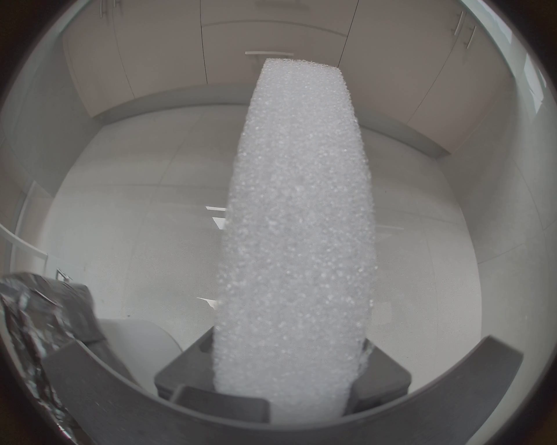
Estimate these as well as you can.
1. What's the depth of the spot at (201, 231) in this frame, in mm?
About 297 mm from the camera.
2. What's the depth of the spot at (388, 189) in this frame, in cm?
41.3 cm from the camera.
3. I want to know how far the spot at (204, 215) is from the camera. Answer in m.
Looks like 0.312 m.
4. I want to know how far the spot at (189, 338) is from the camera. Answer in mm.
Approximately 210 mm.
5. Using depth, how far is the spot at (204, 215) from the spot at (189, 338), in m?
The distance is about 0.252 m.
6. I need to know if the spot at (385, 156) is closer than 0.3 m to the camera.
Nope
